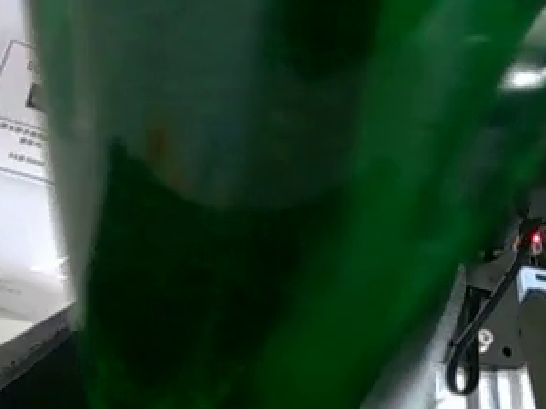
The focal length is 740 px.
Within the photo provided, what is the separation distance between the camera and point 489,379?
42.5cm

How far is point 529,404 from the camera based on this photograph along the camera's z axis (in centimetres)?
42.4

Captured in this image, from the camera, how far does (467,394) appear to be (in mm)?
411

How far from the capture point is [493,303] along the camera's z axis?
43.8 cm

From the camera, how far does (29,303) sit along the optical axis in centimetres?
34.2

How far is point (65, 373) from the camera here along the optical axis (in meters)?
0.120
